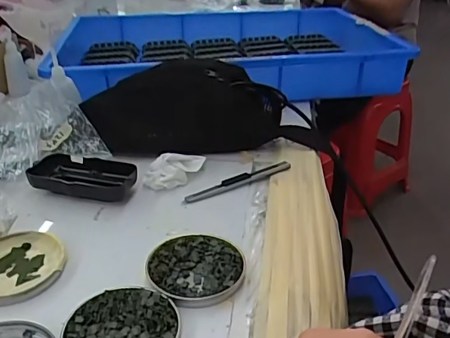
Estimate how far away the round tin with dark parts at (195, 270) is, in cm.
38.4
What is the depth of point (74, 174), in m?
0.481
